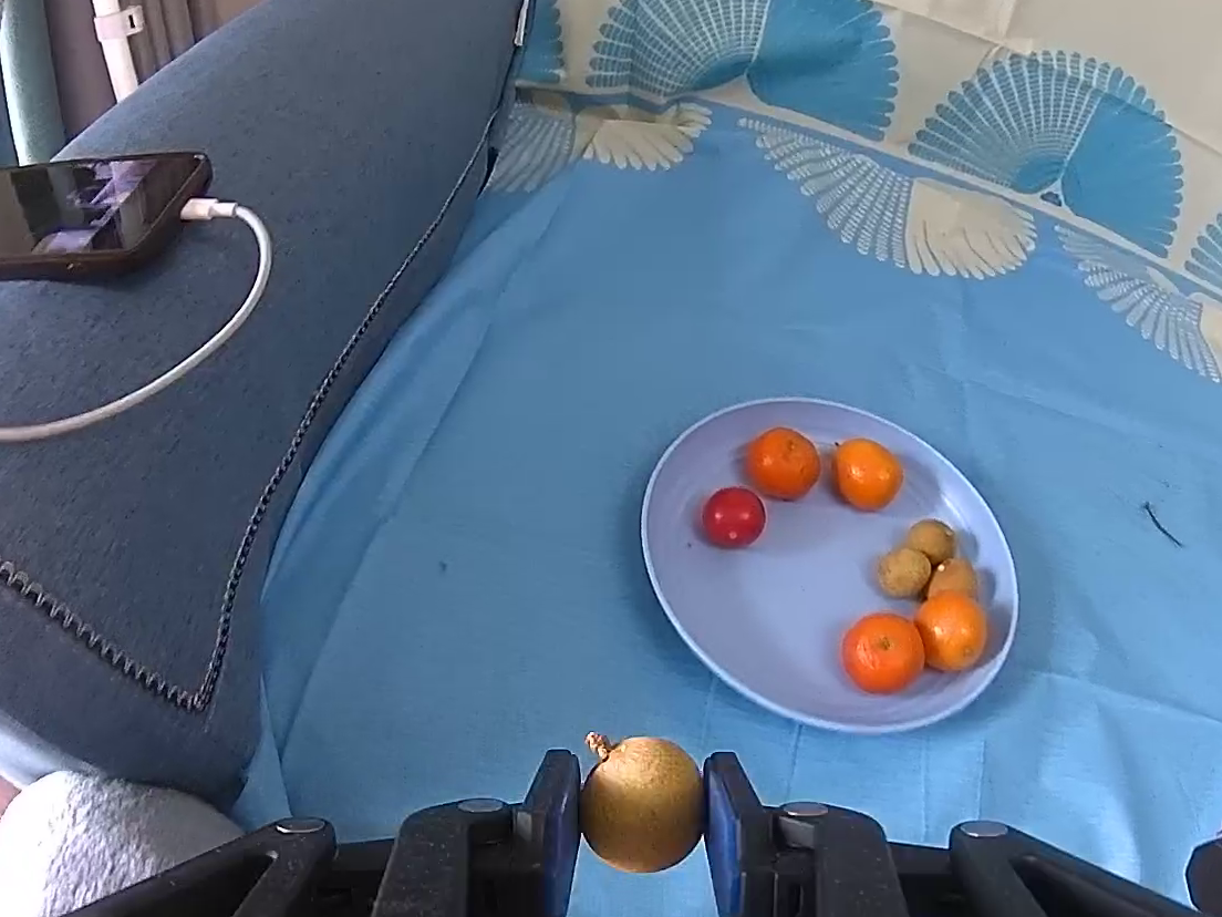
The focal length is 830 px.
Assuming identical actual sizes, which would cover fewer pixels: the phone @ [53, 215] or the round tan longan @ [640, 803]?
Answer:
the phone
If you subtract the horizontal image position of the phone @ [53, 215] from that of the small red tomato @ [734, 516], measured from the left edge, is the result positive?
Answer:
yes
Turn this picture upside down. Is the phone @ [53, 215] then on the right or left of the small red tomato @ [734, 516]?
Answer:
right
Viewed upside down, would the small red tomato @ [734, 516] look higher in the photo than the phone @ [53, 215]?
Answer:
yes
